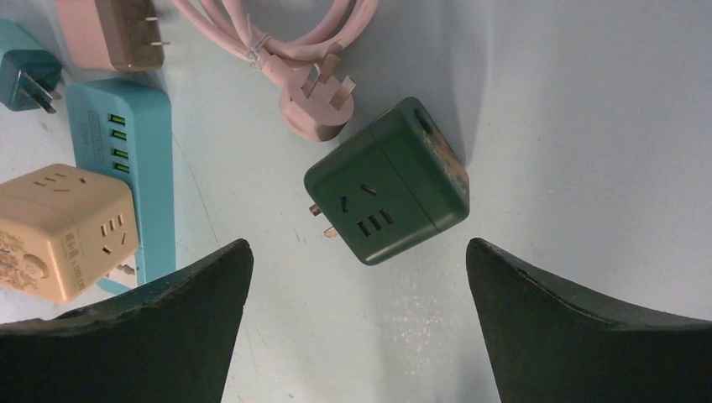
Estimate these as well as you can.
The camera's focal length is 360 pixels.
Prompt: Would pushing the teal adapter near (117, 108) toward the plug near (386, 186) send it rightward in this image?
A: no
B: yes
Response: B

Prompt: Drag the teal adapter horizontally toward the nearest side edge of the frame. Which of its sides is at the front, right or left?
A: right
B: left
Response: B

